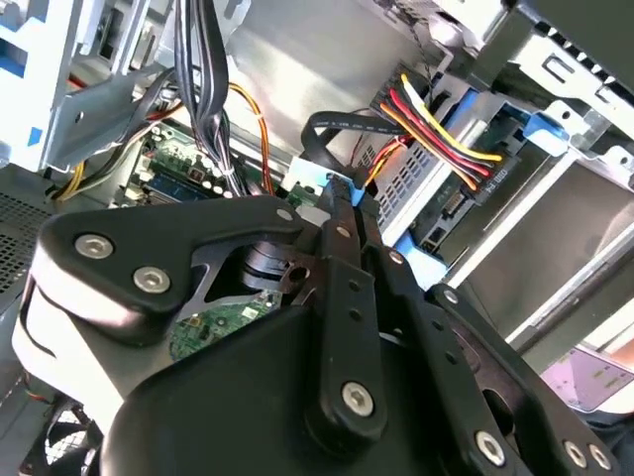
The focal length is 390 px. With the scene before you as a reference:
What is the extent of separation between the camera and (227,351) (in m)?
0.069

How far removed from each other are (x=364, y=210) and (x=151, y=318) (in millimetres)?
98

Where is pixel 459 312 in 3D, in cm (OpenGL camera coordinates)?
(4.1, -2.2, -11.1)

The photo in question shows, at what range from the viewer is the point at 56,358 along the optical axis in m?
0.073

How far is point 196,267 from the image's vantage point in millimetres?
95

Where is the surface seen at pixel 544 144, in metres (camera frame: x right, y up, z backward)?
(0.091, 0.036, -0.154)

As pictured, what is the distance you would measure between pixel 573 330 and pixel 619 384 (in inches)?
15.04

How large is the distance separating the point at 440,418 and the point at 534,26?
5.01 inches

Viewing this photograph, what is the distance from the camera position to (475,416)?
0.070m

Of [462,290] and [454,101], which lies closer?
[454,101]

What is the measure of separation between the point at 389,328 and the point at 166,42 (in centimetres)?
21.0

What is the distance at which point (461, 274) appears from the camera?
0.193 metres

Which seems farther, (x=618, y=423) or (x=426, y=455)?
(x=618, y=423)

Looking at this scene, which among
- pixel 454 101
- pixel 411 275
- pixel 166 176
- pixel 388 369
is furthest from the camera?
pixel 166 176

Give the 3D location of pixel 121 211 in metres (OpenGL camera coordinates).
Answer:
(-0.041, 0.005, -0.082)

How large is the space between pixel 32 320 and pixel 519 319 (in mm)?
213

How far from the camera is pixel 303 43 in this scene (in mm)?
281

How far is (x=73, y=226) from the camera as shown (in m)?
0.073

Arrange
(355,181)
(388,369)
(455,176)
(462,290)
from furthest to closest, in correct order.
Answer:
1. (462,290)
2. (455,176)
3. (355,181)
4. (388,369)

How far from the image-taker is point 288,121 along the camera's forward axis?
307 mm

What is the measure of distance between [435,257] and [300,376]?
0.131 metres

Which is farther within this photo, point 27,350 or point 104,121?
point 104,121

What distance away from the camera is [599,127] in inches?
6.42
